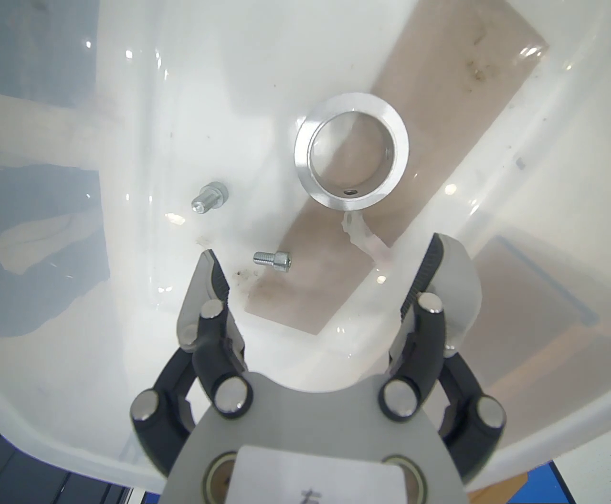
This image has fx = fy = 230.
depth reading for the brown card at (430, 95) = 10.0 cm
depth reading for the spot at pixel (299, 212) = 12.9 cm
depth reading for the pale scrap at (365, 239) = 14.0 cm
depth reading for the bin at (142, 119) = 9.9 cm
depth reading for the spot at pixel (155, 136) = 10.4 cm
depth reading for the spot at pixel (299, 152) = 10.6 cm
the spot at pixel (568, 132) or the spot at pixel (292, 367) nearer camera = the spot at pixel (568, 132)
